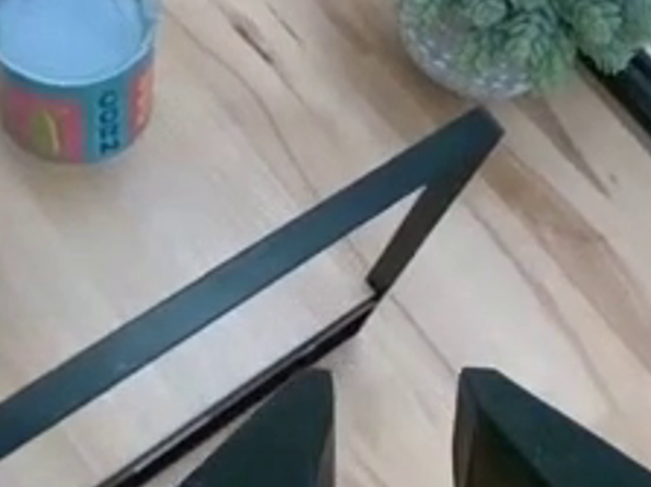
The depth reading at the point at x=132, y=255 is 368 millimetres.
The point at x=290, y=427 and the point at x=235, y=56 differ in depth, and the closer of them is the point at x=290, y=427.
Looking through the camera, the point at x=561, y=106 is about 488 millimetres away.
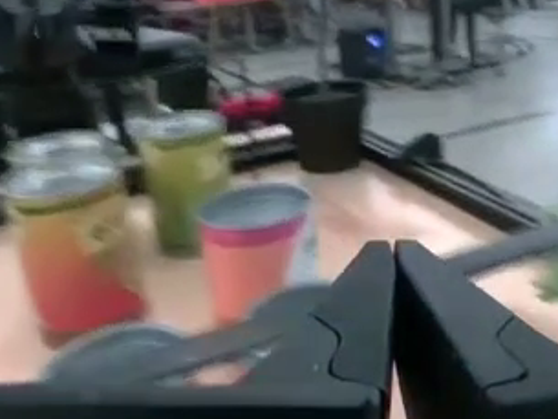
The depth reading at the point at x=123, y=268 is 396 millimetres.
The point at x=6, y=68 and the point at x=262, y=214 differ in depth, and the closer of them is the point at x=262, y=214.
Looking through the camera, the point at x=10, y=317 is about 470 millimetres away.
